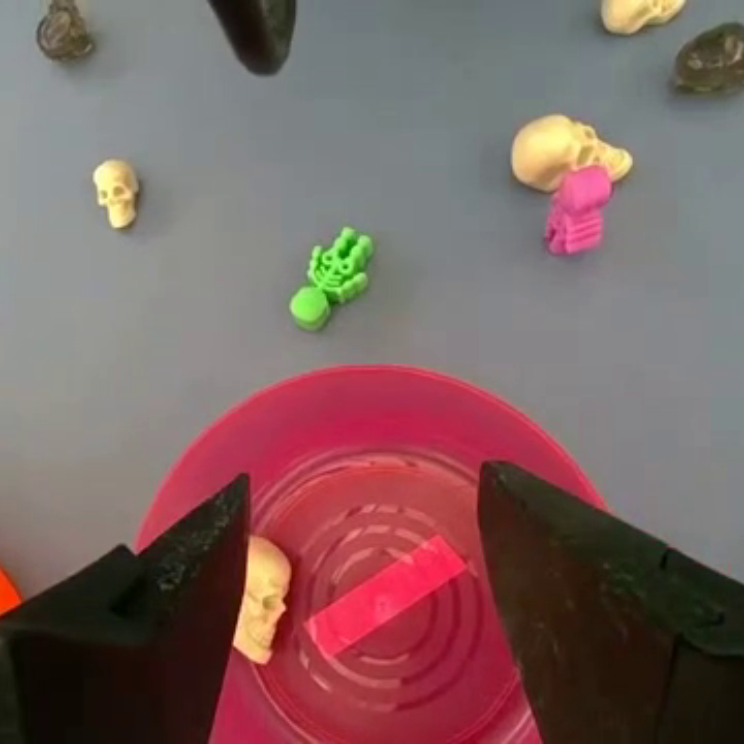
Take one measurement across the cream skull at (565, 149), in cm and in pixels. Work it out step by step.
Actual span ≈ 2.8 cm
Edges: (511, 159), (607, 143)
Span in pixels = sqrt((607 - 511)^2 + (159 - 143)^2) = 97 px
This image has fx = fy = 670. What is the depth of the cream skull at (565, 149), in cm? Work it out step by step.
Depth = focal length * actual span / span in pixels = 670 * 2.8 / 97 = 19.3 cm
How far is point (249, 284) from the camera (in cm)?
23.0
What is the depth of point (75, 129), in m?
0.266
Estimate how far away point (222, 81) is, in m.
0.255
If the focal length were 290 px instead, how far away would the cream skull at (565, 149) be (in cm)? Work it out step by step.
Depth = focal length * actual span / span in pixels = 290 * 2.8 / 97 = 8.4 cm
